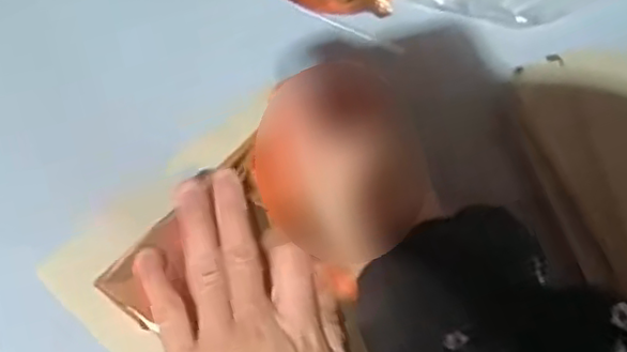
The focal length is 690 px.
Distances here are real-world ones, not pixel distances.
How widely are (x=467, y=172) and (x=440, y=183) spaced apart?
0.017 meters

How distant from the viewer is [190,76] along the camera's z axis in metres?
0.459

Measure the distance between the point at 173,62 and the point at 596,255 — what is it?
27.8 centimetres

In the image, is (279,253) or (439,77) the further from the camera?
(439,77)

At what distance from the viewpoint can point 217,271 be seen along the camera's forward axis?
33.5 centimetres

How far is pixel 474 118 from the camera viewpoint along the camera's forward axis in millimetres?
440

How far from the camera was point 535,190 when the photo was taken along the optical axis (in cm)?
42.0

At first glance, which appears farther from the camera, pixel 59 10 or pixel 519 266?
pixel 59 10

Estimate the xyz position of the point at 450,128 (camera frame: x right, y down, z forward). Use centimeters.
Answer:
(8.0, -2.9, 43.5)

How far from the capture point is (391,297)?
37.0cm

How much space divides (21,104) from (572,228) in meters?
0.335

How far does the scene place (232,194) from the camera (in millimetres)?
362

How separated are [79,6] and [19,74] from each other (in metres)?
0.066

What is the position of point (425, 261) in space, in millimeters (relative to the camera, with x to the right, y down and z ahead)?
(55, 44, 368)

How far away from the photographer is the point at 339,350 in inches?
13.23

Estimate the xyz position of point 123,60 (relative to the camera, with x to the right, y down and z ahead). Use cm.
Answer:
(-12.9, -7.9, 45.2)

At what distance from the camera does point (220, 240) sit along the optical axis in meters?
0.347

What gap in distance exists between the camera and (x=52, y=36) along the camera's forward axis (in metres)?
0.440

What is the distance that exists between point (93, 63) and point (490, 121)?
0.840 ft

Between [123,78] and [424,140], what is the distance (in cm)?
19.8
